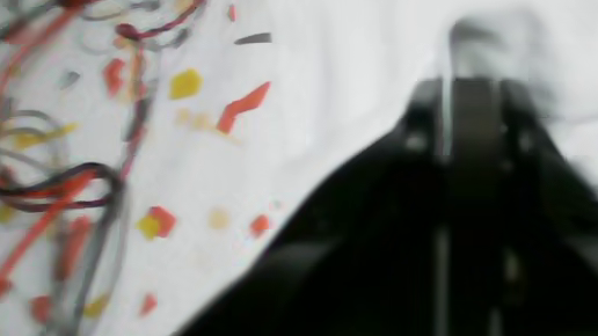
What depth does the camera see the point at (197, 122) at?
about 21.7 cm
depth of the point at (108, 209)
about 22.7 cm
From where this photo was taken, how far away is the point at (192, 254)?
about 19.9 cm
I need to know if the point at (82, 63) is closer than 39 cm to the camera.
yep
Next: the point at (133, 213) or the point at (218, 285), which is closer to the camera?
the point at (218, 285)
I need the actual distance from the point at (108, 209) to the point at (197, 122), not the on-screen one.
about 4.1 cm
